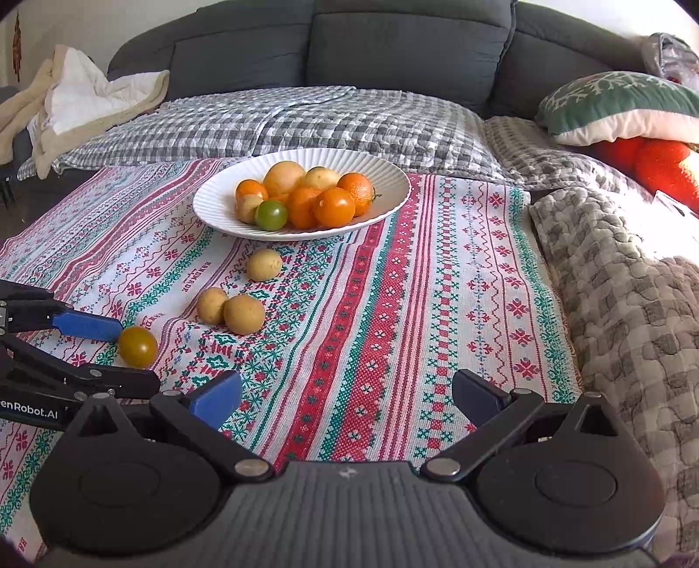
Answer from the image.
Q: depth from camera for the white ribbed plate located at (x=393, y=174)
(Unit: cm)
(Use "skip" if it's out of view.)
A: 32.3
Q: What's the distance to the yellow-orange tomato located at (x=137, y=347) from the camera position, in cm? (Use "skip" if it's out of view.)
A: 17.6
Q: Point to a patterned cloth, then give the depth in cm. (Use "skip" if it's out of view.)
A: (x=436, y=283), 23.9 centimeters
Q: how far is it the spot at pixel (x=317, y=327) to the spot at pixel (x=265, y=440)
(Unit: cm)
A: 8.6
